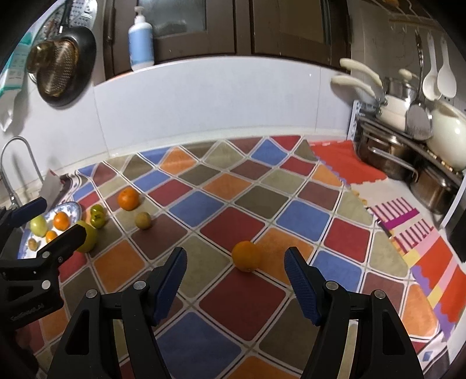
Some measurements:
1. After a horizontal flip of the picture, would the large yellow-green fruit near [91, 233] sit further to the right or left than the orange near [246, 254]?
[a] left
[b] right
b
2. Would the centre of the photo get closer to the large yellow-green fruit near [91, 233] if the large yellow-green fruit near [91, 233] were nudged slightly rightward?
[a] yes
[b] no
a
